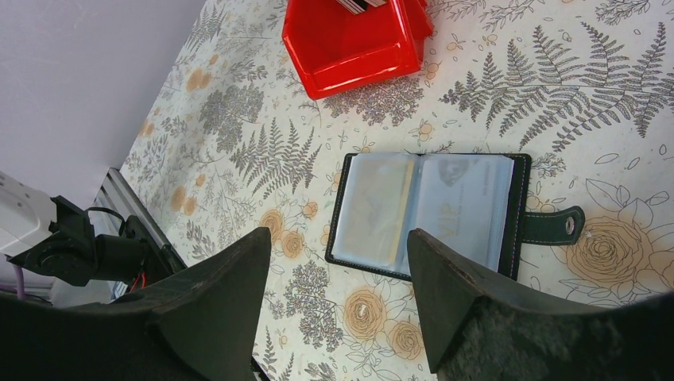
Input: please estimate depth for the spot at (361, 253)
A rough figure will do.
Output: Roughly 29 centimeters.
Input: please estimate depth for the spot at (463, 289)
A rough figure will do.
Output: Roughly 8 centimeters.
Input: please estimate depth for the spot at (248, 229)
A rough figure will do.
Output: Roughly 40 centimeters.
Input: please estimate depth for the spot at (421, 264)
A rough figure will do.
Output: Roughly 12 centimeters.
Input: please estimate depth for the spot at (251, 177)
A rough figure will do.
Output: Roughly 42 centimeters.
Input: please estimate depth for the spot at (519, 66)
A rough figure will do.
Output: Roughly 26 centimeters.
